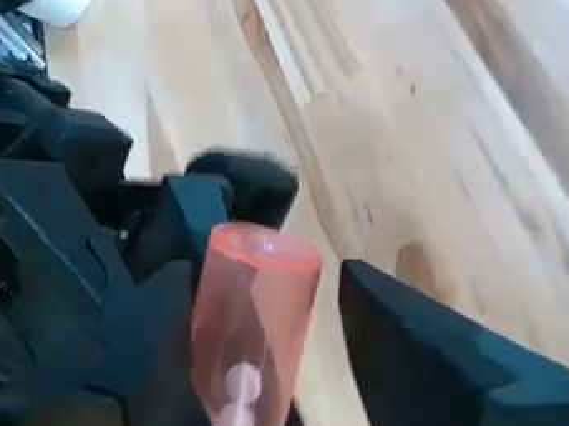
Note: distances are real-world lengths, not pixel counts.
the spot at pixel (466,348)–the spot at pixel (173,365) distance: 4.2 centimetres
closer to viewer the spot at pixel (488,241) vs the spot at pixel (160,338): the spot at pixel (160,338)
farther object (the spot at pixel (549,392) | the spot at pixel (466,58)): the spot at pixel (466,58)
farther-by the spot at pixel (181,113) vs the spot at pixel (173,365): 26.2 centimetres
range to the spot at pixel (466,348): 7.2 centimetres
